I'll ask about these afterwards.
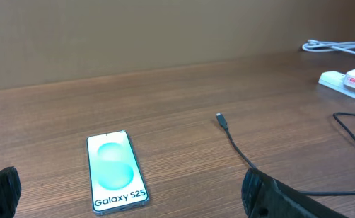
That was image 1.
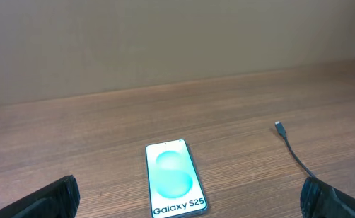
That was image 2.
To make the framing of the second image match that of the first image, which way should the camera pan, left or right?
right

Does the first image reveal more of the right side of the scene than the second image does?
yes

